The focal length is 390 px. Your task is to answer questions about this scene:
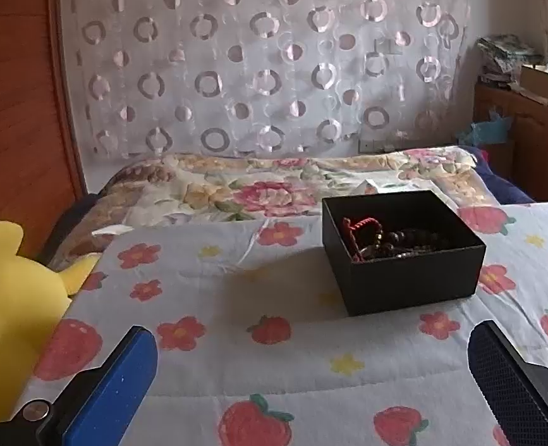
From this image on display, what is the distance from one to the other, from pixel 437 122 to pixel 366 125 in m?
0.439

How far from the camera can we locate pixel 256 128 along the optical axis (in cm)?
217.7

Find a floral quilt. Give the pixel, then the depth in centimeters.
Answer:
[277,186], 130.9 centimeters

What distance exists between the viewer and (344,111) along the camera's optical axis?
2.152m

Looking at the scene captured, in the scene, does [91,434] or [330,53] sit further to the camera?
[330,53]

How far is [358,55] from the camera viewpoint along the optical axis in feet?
6.585

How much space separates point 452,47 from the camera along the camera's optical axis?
76.78 inches

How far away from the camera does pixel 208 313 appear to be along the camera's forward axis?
0.347 metres

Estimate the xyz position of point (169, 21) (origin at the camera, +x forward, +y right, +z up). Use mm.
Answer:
(1871, -597, 1091)

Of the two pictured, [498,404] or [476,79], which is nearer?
[498,404]

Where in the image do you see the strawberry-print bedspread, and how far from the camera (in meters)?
(315, 395), 0.257 meters

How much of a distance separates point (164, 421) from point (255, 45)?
2045mm

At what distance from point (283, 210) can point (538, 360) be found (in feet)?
3.069

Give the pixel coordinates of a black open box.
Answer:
[403,253]

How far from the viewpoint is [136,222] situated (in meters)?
1.047

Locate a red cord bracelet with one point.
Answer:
[360,231]

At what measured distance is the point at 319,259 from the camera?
0.413 meters

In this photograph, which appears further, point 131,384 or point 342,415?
point 342,415

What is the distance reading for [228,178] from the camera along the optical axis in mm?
1381

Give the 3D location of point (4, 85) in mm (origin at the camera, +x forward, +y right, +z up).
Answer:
(805, -730, 355)

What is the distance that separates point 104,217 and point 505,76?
2.133 m
